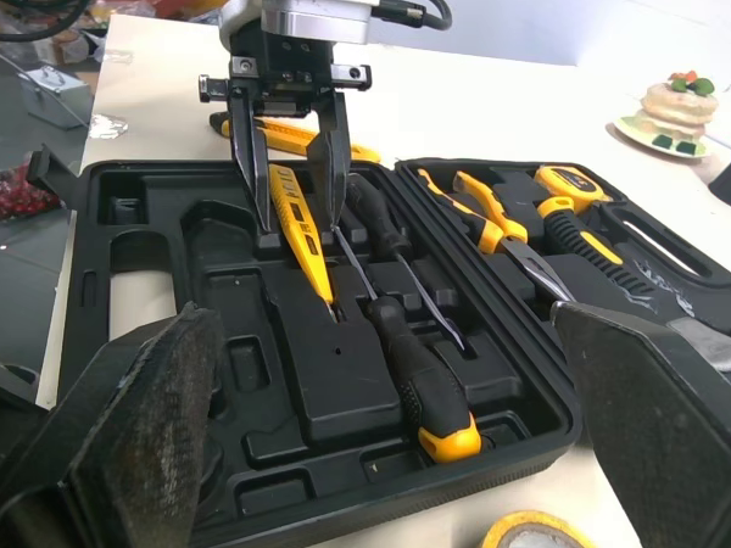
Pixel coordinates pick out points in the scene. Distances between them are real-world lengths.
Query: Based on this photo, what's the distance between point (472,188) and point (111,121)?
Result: Roughly 28.8 centimeters.
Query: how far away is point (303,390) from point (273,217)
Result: Roughly 11.4 centimeters.
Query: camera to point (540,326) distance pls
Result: Roughly 23.0 centimeters.
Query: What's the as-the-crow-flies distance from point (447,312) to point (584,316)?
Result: Roughly 16.0 centimeters.
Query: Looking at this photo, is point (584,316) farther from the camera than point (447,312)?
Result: No.
